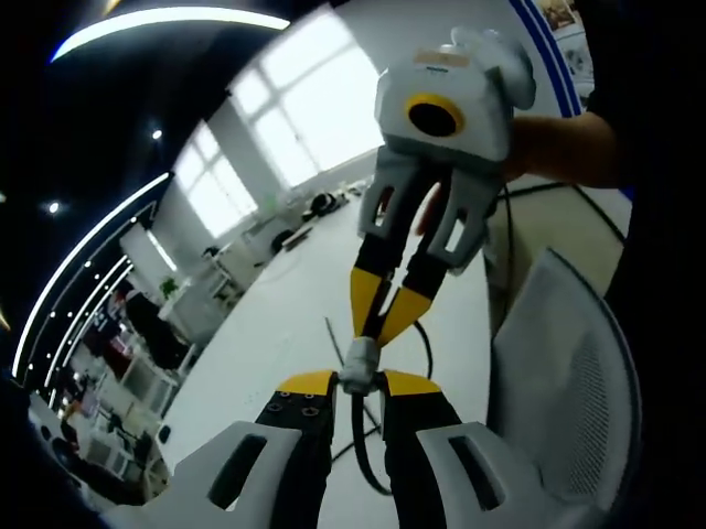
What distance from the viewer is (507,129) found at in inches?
3.07

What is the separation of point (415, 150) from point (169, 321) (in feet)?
10.209

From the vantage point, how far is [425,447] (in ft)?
0.149

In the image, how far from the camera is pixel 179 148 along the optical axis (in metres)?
2.535

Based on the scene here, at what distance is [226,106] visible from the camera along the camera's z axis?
2023 millimetres

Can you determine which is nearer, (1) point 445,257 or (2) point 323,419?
(2) point 323,419

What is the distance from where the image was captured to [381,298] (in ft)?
0.468

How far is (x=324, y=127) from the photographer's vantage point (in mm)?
2067

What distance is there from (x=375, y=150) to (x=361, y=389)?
7.682 ft

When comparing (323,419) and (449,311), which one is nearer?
(323,419)

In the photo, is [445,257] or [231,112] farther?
[231,112]

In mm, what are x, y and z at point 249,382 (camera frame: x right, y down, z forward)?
(-333, 364, 604)

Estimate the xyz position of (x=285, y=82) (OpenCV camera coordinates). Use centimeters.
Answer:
(-74.4, -190.5, 177.5)

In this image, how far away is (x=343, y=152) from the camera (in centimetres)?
221.9

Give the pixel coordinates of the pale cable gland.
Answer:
(361, 359)

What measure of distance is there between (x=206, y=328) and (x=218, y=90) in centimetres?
273.4

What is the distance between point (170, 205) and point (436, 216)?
5056mm

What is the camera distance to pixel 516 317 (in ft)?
0.940
